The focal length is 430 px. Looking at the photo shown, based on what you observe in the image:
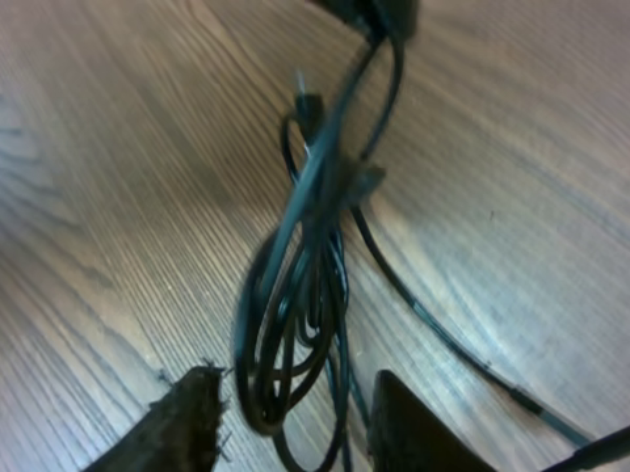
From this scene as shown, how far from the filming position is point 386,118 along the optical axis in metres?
0.27

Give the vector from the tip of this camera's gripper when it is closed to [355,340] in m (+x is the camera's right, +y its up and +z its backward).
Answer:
(0.025, -0.023, -0.143)

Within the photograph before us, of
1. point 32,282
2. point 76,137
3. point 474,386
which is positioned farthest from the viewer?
point 76,137

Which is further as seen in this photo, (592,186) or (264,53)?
(264,53)

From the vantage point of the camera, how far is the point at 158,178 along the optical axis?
10.93 inches

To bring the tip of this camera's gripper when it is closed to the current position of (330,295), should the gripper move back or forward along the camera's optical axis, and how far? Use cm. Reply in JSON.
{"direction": "forward", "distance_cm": 13.6}

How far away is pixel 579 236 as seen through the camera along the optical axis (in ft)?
0.78

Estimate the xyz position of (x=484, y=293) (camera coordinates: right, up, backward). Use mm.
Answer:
(93, -31, -236)

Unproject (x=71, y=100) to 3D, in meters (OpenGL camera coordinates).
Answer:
(-0.178, 0.099, -0.303)

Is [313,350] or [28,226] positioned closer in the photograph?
[313,350]

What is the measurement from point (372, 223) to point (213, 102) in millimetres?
136

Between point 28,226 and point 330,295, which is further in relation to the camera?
point 28,226

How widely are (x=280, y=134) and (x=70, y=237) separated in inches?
6.08

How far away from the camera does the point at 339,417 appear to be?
228 millimetres

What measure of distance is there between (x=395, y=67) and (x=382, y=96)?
2.2cm

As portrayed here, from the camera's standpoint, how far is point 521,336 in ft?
0.75

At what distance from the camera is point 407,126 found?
0.870 feet

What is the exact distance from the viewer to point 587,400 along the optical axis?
217 millimetres

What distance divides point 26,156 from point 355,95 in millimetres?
235

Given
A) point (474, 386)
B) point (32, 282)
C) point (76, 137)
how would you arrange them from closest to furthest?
1. point (474, 386)
2. point (32, 282)
3. point (76, 137)

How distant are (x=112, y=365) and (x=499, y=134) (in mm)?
270

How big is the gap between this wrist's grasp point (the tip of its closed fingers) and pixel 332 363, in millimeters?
144

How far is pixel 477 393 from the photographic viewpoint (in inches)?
8.81

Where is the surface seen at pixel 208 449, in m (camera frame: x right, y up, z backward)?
(-0.020, -0.039, -0.078)

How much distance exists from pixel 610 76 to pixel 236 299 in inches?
10.22

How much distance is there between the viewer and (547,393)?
0.722 feet

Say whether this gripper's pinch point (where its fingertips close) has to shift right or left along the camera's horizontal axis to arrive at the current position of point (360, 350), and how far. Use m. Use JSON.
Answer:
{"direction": "right", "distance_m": 0.028}
